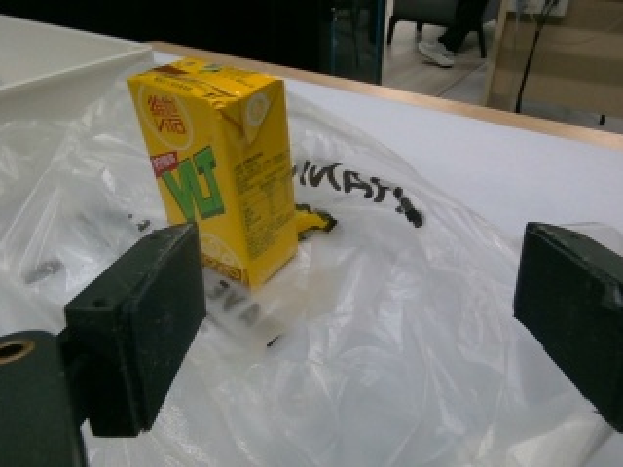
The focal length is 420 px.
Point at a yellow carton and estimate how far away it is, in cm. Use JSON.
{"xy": [217, 166], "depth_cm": 19.1}
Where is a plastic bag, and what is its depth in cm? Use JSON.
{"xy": [392, 322], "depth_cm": 21.0}
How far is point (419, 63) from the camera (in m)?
2.834
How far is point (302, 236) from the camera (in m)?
0.269
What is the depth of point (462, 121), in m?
0.418
